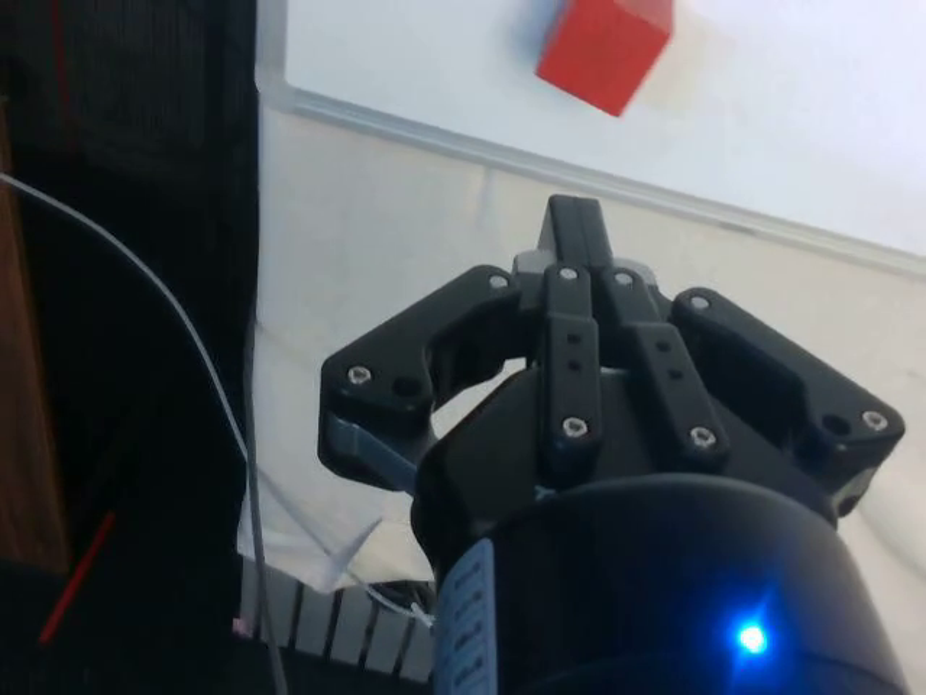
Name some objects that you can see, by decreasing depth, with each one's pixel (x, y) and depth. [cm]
1. white board: [809, 113], 47.9 cm
2. red block: [601, 52], 42.1 cm

